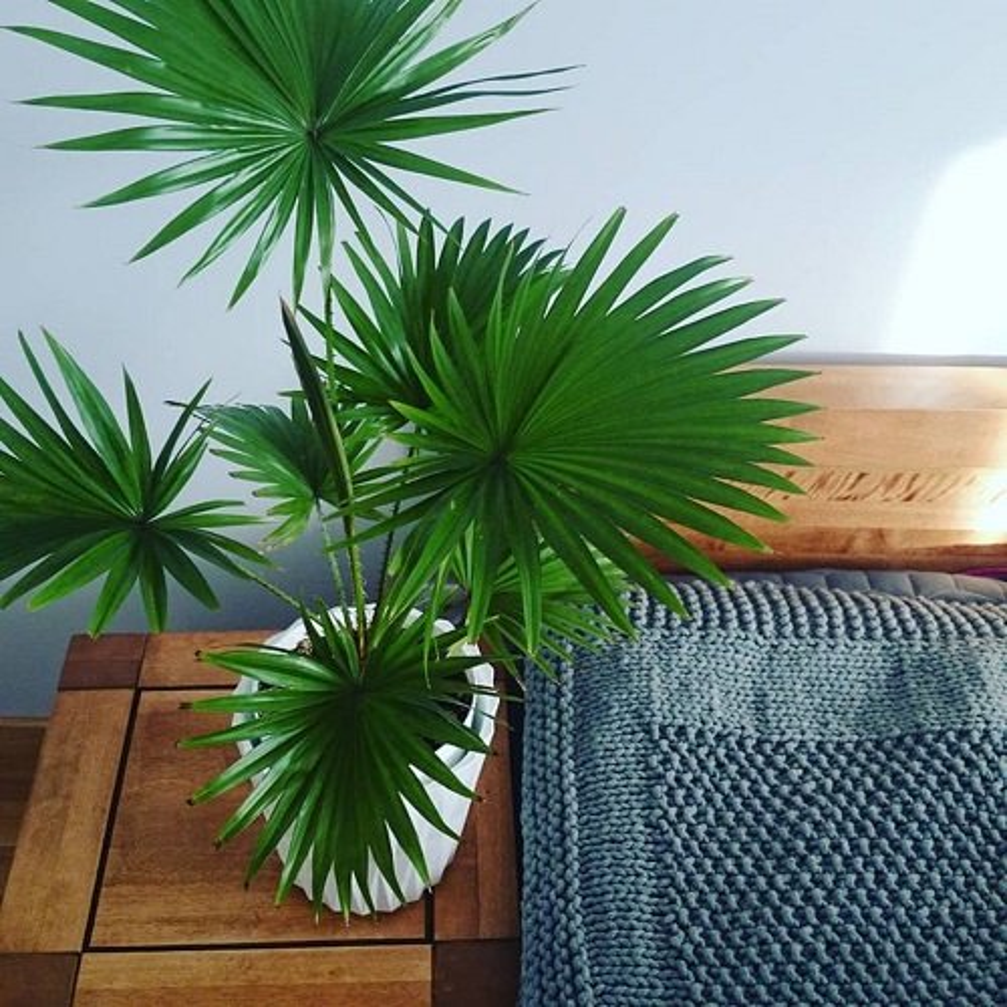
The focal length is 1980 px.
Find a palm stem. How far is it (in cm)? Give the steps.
Pixel: (347, 484)
Opposite edges: (327, 286), (363, 653)
Span in pixels = sqrt((363 - 327)**2 + (653 - 286)**2) = 369 px
True span ~ 28.7 cm
Depth = focal length * true span / span in pixels = 1980 * 28.7 / 369 = 154.0 cm
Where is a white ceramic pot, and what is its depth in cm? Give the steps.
Pixel: (436, 792)
Opposite edges: (387, 909), (440, 619)
Span in pixels = sqrt((440 - 387)**2 + (909 - 619)**2) = 295 px
True span ~ 25.1 cm
Depth = focal length * true span / span in pixels = 1980 * 25.1 / 295 = 168.5 cm
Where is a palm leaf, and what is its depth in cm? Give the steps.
Pixel: (583, 425)
Opposite edges: (361, 494), (800, 373)
Span in pixels = sqrt((800 - 361)**2 + (494 - 373)**2) = 455 px
True span ~ 31.6 cm
Depth = focal length * true span / span in pixels = 1980 * 31.6 / 455 = 137.5 cm
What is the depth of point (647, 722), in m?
1.813
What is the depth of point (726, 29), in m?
1.707
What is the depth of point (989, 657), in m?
1.857
